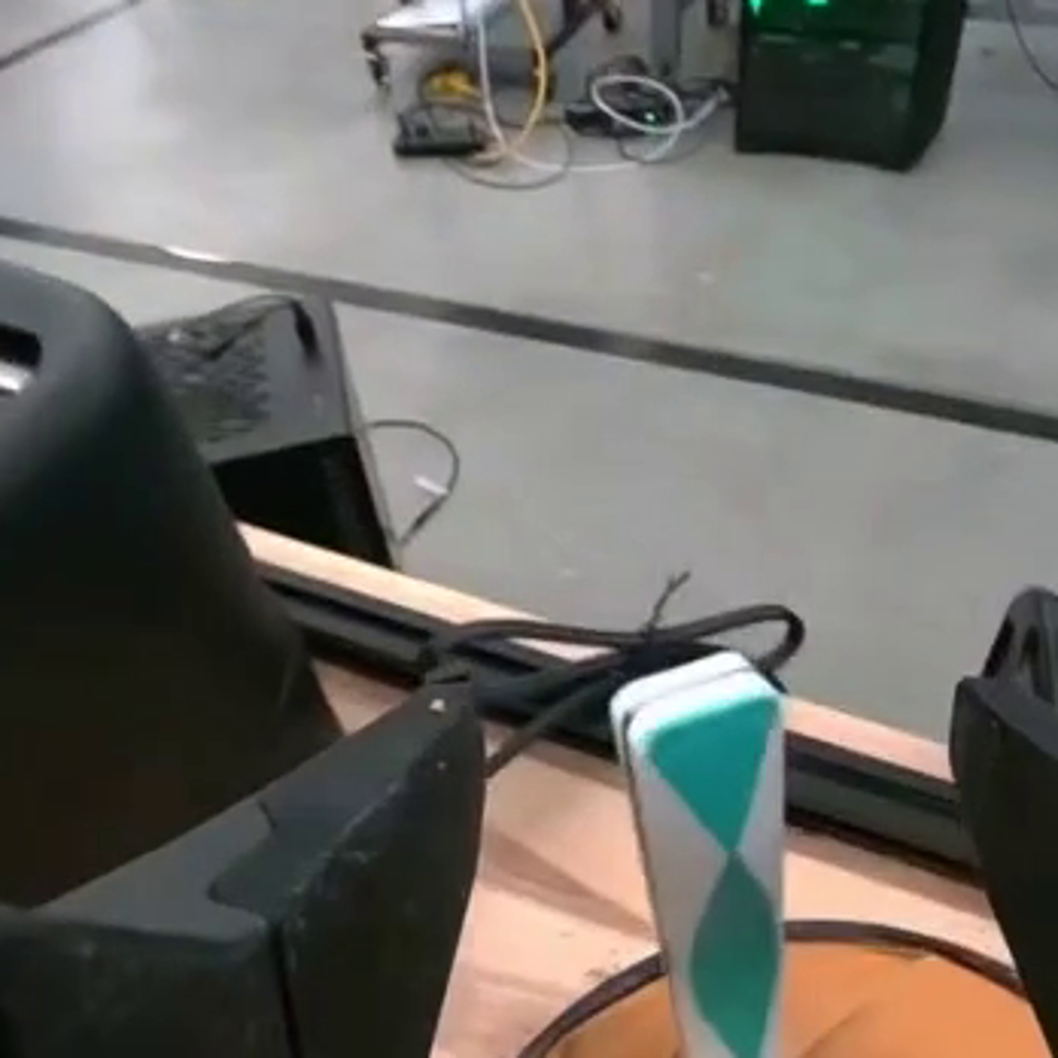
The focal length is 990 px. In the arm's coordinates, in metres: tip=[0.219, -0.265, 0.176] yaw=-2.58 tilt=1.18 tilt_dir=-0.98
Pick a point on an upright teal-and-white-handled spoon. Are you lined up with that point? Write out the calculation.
Upright teal-and-white-handled spoon: pixel (700, 828)
Going straight down, the gripper lands at: (720, 721)
Offset right in the image ≈ -0.003 m
Offset up in the image ≈ -0.010 m
Image right, in the arm's axes = (cos(yaw), sin(yaw)) = (cos(-2.58), sin(-2.58)) = (-0.846, -0.533)
Image up, in the arm's axes = (-sin(yaw), cos(yaw)) = (0.533, -0.846)
Move = offset right * image right + offset up * image up = -0.003 * (-0.846, -0.533) + (-0.010) * (0.533, -0.846) = (-0.003, 0.010) m
Goal = tip + move = (0.219, -0.265) + (-0.003, 0.010) = (0.216, -0.255) m
Distance to move = sqrt((-0.003)^2 + 0.010^2) = 0.010 m
Lined up (within 0.02 m)? 0.010 < 0.02, so yes
